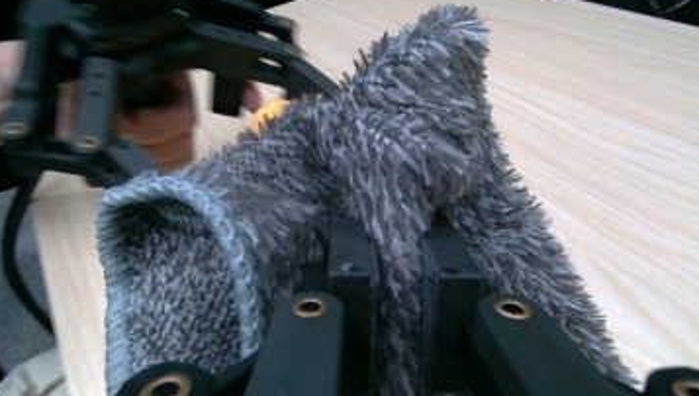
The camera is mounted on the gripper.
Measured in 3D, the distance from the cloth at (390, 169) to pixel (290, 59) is 13 cm.
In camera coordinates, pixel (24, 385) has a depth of 30 cm.
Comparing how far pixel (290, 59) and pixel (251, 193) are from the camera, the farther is pixel (290, 59).
